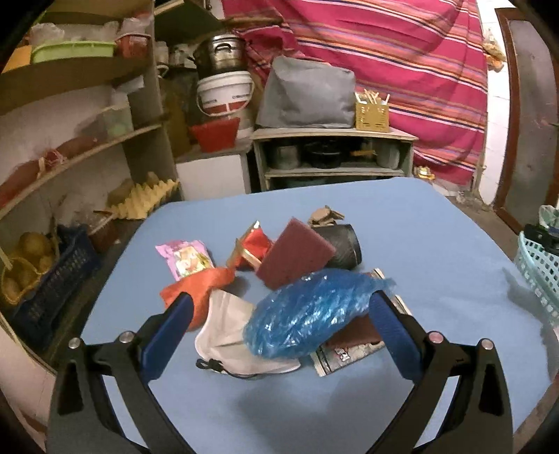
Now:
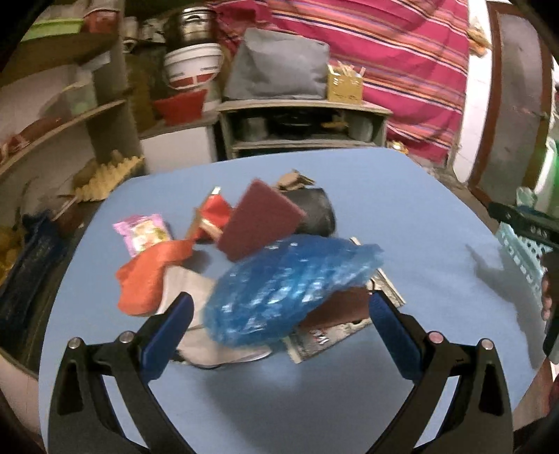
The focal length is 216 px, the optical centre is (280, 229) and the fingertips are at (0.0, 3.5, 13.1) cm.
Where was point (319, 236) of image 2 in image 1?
[346, 270]
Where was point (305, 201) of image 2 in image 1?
[335, 237]
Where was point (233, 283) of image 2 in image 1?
[271, 307]
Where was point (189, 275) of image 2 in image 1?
[230, 298]
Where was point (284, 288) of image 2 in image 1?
[316, 313]
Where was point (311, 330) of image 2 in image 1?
[335, 349]
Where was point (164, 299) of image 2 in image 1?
[208, 317]
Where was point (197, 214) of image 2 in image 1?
[238, 244]
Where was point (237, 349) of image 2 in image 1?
[272, 361]
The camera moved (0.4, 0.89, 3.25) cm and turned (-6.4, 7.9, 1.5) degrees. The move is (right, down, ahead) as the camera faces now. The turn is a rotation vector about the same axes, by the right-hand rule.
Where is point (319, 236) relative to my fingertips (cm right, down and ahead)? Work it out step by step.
Match in image 1: (346, 270)
Lens distortion: small
With the camera's turn undone = (346, 270) rotated by (6.4, -7.9, -1.5) degrees = (315, 243)
Parallax in y = 243 - 236 = 7 px, too small to triangulate
Depth ~ 14.2 cm
Right of the camera = (x - centre x) * depth / focal length = (319 - 280) * 14.2 / 216 = 2.6 cm
Down from the camera = (y - centre y) * depth / focal length = (236 - 229) * 14.2 / 216 = 0.5 cm
Offset = (right, down, depth) - fingertips = (2.6, 0.5, 14.2) - (0.0, 3.5, 13.1) = (2.6, -3.0, 1.1) cm
Between the fingers? no
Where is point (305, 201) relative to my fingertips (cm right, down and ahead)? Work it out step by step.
Match in image 1: (335, 237)
Lens distortion: small
With the camera's turn undone = (335, 237) rotated by (6.4, -7.9, -1.5) degrees = (304, 212)
Parallax in y = 212 - 201 = 11 px
Pixels from centre = 212 - 229 = -17 px
Depth = (focal length * move down - pixels from centre * move ahead) / parallax = (216 * 0.89 - (-17) * 3.25) / 11 = (192.24 - (-55.25)) / 11 = 247.49 / 11 = 22.5 cm
Right of the camera = (x - centre x) * depth / focal length = (305 - 280) * 22.5 / 216 = 2.6 cm
Down from the camera = (y - centre y) * depth / focal length = (201 - 229) * 22.5 / 216 = -2.9 cm
Offset = (right, down, depth) - fingertips = (2.6, -2.9, 22.5) - (0.0, 3.5, 13.1) = (2.6, -6.4, 9.4) cm
Between the fingers? no
